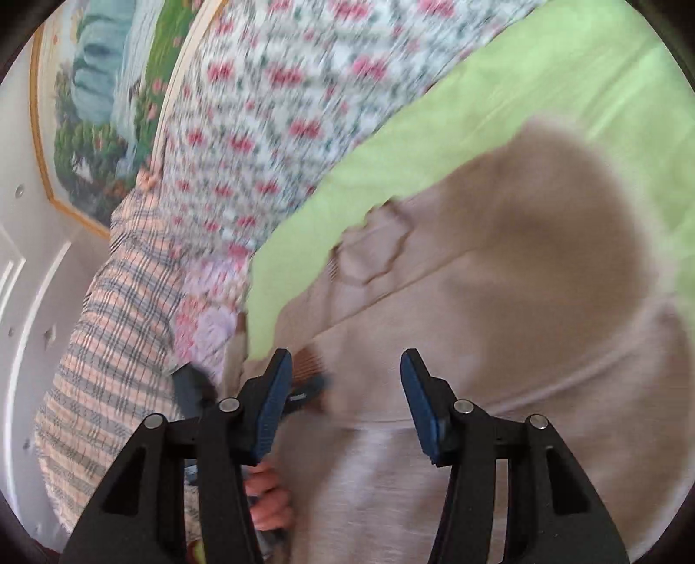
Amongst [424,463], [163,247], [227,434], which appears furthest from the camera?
[163,247]

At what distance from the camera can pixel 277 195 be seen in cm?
50.1

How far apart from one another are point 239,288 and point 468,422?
67.7cm

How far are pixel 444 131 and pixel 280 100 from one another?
252 mm

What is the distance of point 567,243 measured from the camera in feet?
0.416

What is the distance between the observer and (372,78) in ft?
0.966

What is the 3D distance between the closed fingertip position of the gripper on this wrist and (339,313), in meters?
0.178

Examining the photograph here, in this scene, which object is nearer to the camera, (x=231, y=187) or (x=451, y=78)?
(x=451, y=78)

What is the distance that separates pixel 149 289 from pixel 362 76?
0.736 meters

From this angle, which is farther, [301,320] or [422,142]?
[301,320]

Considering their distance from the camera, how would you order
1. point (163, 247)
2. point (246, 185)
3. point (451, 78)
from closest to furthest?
point (451, 78) → point (246, 185) → point (163, 247)

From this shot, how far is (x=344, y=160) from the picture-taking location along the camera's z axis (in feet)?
1.327

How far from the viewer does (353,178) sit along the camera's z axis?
0.383 metres

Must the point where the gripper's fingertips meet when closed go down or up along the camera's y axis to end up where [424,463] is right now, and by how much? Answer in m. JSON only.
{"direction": "down", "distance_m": 0.085}

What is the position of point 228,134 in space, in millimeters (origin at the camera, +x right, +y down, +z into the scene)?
(-203, -270, 382)

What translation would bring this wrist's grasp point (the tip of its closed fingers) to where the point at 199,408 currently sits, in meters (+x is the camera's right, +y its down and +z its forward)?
(-0.130, 0.070, 0.066)

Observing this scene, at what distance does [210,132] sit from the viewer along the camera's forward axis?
382 mm

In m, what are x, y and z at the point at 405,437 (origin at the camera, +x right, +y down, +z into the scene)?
(0.045, 0.111, 0.175)

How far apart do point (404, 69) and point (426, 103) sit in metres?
0.070

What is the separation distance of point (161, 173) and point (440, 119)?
0.822 metres

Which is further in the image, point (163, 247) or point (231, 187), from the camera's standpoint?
point (163, 247)

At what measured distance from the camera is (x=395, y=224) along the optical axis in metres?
0.298

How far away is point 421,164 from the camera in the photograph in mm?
287

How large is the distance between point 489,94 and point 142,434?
14.72 inches

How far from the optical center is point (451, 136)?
0.825 ft

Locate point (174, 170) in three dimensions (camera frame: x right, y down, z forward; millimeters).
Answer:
(-387, -268, 477)

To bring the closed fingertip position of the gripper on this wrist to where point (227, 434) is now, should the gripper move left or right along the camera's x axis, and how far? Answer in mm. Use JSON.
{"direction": "left", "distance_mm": 36}
